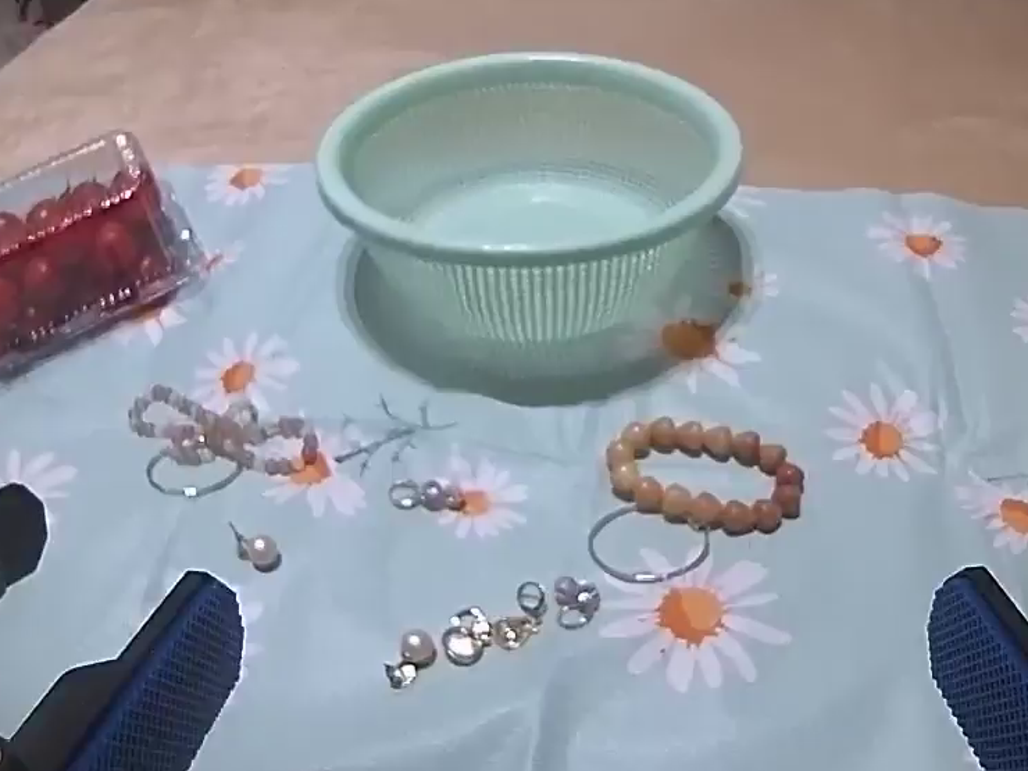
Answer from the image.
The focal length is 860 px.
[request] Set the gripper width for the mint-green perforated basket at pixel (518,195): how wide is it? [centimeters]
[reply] 18.0 cm
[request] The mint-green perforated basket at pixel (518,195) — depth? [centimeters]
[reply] 50.9 cm
